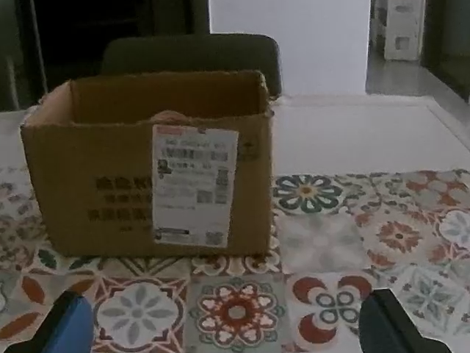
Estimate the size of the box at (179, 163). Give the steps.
True size ~ 23.1 cm
Edges: (28, 167), (271, 162)
Size in the image = sqrt((271 - 28)**2 + (167 - 162)**2) = 243 px
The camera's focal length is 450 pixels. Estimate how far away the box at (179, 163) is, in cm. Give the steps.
Distance from the camera = focal length * true size / size in the image = 450 * 23.1 / 243 = 42.8 cm
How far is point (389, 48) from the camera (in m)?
3.555
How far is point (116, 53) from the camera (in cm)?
88.5
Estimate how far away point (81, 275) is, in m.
0.442
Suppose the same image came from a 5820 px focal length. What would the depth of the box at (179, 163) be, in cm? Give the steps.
Distance from the camera = focal length * true size / size in the image = 5820 * 23.1 / 243 = 553.3 cm
